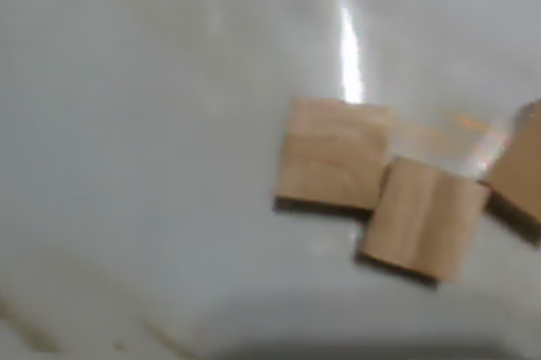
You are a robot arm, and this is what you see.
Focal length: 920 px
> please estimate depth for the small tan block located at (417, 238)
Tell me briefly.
It's about 26.3cm away.
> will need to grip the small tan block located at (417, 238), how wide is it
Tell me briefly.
Maybe 2.8cm.
